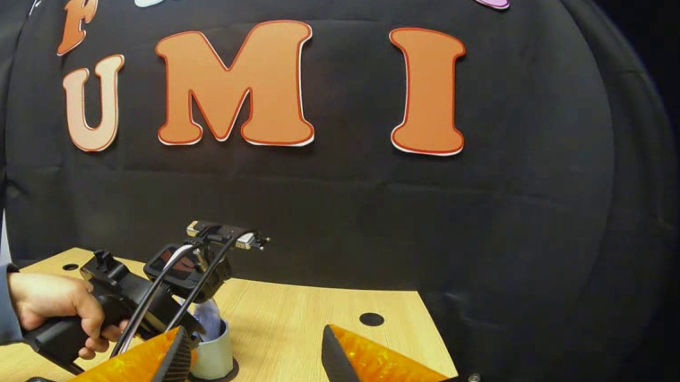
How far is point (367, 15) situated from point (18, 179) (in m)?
1.168

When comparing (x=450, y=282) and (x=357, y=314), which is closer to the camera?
(x=357, y=314)

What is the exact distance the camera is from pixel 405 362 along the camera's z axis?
0.104 m

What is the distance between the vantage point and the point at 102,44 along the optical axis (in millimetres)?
500

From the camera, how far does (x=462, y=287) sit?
0.635 m

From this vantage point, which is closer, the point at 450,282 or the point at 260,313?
the point at 260,313

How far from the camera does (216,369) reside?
282 millimetres

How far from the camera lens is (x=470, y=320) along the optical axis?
25.18 inches

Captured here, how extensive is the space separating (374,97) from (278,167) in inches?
10.08

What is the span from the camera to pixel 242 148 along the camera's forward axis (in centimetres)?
57.0

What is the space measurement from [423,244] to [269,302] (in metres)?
0.361

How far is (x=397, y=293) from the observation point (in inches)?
25.15

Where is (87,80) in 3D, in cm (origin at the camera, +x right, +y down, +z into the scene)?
(-68.2, -40.0, 52.3)

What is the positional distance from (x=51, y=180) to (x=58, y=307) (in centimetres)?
81.9

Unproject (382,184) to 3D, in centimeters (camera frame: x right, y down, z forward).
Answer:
(8.7, -1.5, 58.2)

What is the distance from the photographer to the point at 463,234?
604 millimetres

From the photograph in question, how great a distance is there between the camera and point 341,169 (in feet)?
1.893

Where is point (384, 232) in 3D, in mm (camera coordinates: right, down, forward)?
(99, 97, 606)

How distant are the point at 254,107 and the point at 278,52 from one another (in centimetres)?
14.6

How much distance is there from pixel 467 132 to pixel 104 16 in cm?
103.4

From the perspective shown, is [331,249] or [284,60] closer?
[284,60]
